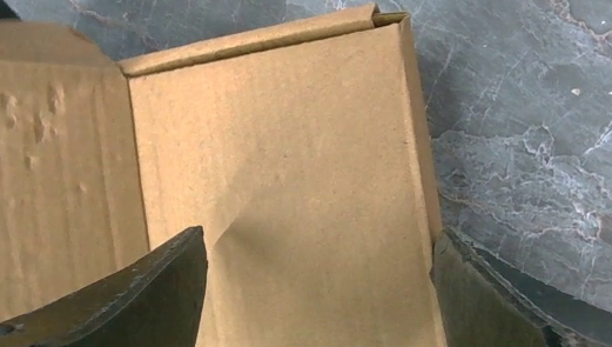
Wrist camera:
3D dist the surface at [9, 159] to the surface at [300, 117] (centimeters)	8.3
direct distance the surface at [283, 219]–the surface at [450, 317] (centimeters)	5.7
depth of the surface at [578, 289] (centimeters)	18.0
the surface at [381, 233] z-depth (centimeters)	14.8
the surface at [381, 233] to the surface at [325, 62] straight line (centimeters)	5.2
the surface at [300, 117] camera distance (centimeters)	15.3
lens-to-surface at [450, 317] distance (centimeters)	12.6
